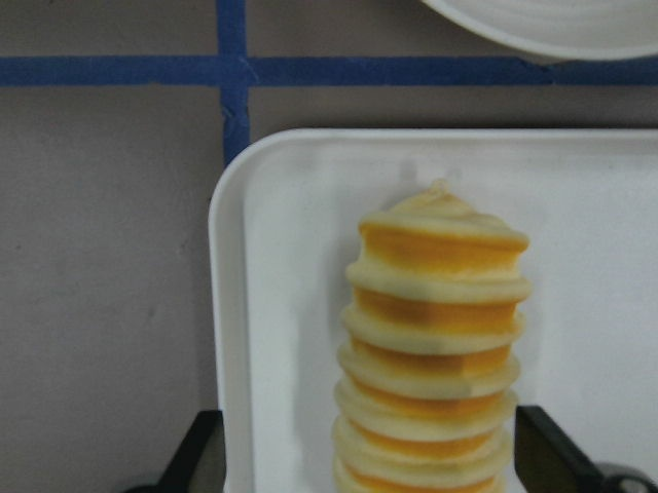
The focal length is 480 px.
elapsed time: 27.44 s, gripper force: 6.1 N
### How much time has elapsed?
27.44 s

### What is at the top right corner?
Part of a white dish

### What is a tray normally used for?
Holding or carrying items

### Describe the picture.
A ridged yellow and orange bread-like item sits on a white tray between dark gripper fingers, with blue tape on a grey surface and part of a white dish above.

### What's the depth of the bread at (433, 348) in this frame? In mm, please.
It's about 152 millimetres away.

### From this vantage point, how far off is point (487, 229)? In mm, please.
It's roughly 154 millimetres from the lens.

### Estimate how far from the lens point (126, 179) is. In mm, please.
Its depth is about 179 millimetres.

